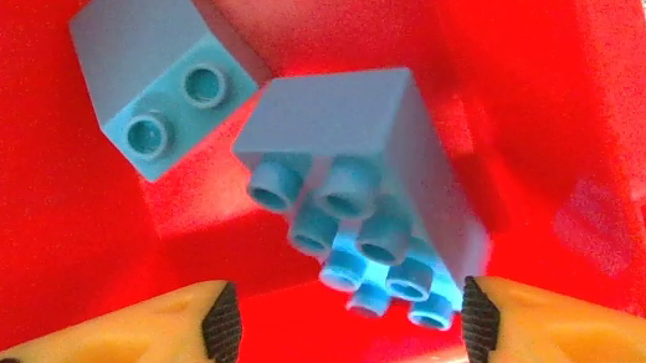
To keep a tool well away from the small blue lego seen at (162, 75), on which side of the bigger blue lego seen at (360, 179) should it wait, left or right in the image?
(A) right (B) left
A
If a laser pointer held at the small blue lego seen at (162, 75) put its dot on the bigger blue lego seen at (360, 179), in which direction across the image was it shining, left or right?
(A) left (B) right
B
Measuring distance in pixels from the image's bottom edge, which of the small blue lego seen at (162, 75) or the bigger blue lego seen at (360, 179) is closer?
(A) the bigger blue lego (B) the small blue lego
A
